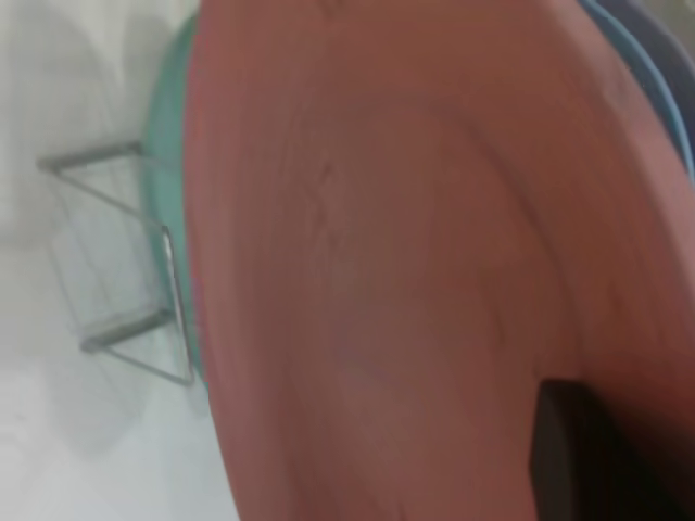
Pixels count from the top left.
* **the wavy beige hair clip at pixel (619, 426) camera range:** Wavy beige hair clip not visible
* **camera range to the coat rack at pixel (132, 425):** No coat rack in view
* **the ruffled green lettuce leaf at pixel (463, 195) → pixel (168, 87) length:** No ruffled green lettuce leaf in this image
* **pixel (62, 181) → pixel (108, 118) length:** 3.6 cm
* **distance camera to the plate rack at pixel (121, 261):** 32.0 cm
